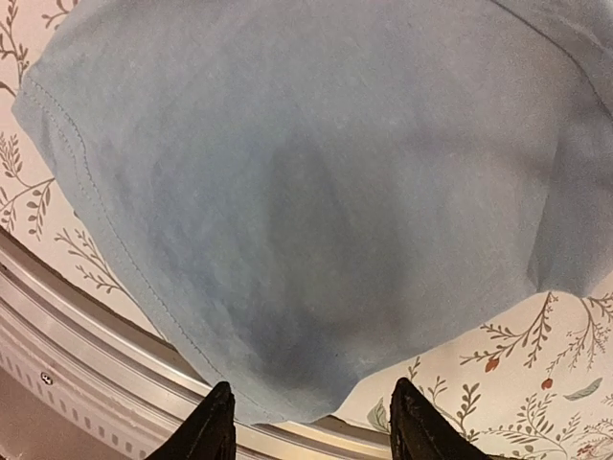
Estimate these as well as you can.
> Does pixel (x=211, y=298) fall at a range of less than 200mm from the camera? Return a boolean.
True
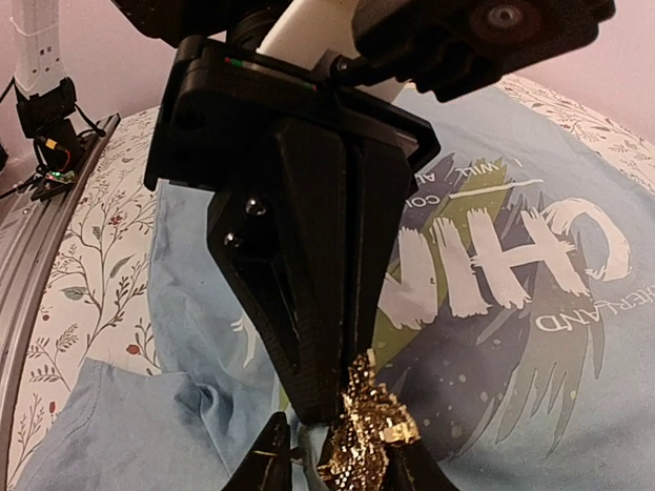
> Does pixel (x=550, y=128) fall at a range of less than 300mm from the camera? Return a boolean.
False
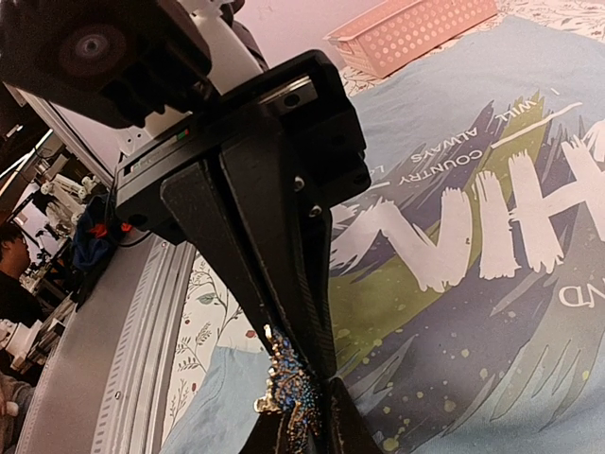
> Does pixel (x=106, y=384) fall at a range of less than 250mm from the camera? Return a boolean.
False
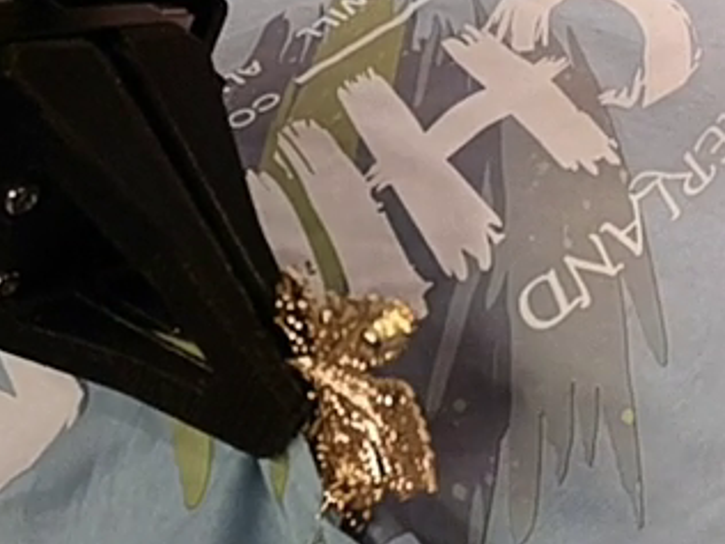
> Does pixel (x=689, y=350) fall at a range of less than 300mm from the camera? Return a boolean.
True
